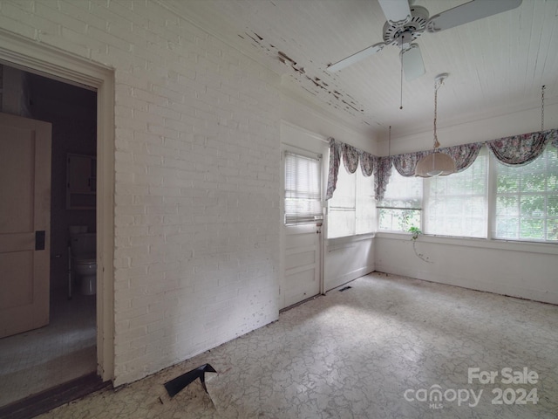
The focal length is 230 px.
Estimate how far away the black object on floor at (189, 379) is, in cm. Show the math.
Edges: (167, 395), (217, 372)
Physical size ≈ 40.8 cm
Size in the image = sqrt((217 - 167)^2 + (395 - 372)^2) = 55 px
Depth = focal length * physical size / size in the image = 230 * 40.8 / 55 = 170.6 cm
